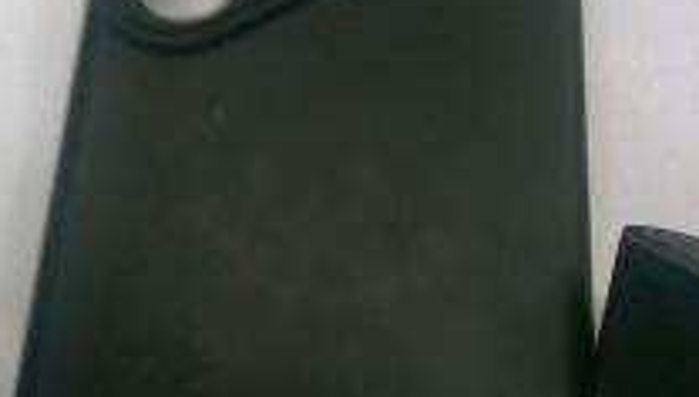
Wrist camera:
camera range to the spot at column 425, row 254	4 inches
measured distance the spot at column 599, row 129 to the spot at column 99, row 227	3 inches
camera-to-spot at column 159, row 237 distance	4 inches
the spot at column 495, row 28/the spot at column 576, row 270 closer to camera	The spot at column 576, row 270
